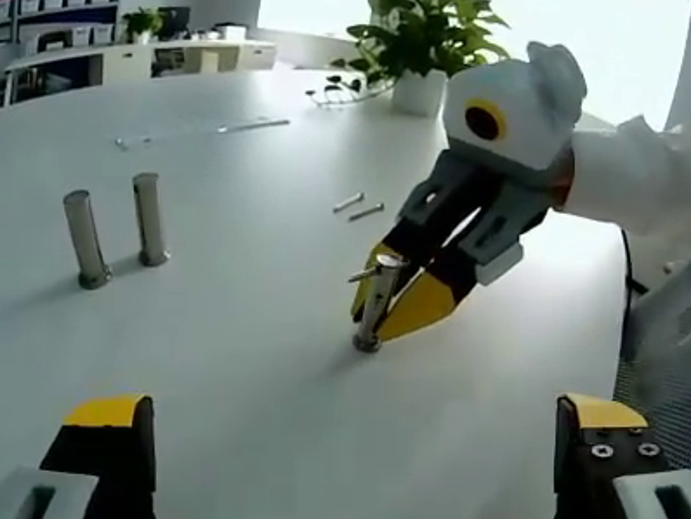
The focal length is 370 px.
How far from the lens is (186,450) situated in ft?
0.471

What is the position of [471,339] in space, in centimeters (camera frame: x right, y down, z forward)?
(8.6, 5.6, 24.0)

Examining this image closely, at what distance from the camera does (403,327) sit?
0.203 m

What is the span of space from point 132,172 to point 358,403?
348 millimetres

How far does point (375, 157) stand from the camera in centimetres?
52.0

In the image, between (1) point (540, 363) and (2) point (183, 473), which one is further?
(1) point (540, 363)

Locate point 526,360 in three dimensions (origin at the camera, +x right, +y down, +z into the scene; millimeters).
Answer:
(126, 72, 229)

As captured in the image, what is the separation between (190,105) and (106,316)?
1.871ft

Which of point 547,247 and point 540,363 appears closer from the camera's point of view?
point 540,363

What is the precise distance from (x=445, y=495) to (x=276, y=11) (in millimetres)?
4419

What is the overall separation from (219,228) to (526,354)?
10.31 inches

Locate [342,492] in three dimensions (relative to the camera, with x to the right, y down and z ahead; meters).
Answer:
(-0.001, 0.105, 0.143)

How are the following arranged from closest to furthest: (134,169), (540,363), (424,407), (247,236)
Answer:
1. (424,407)
2. (540,363)
3. (247,236)
4. (134,169)

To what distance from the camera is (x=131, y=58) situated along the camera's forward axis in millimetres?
2130

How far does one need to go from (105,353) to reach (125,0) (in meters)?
5.534

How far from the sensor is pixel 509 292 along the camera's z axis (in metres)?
0.294

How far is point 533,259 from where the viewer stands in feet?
1.145

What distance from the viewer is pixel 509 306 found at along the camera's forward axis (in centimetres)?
27.8

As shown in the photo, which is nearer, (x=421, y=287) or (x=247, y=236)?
(x=421, y=287)

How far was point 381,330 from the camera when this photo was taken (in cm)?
20.5

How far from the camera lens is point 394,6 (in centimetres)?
73.3

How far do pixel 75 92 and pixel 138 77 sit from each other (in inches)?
81.43

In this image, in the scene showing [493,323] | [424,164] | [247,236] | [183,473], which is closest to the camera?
[183,473]
